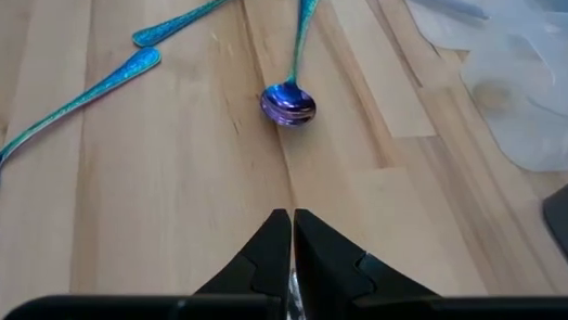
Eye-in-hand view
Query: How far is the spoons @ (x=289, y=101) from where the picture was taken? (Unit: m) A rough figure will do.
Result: 0.26 m
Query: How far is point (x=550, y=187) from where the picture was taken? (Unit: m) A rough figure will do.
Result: 0.30 m
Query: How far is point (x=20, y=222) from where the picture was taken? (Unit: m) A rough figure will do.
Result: 0.19 m
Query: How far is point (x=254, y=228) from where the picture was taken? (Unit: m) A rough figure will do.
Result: 0.22 m
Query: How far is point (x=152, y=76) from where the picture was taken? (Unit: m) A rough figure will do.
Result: 0.27 m
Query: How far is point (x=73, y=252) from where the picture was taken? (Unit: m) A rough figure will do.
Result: 0.19 m
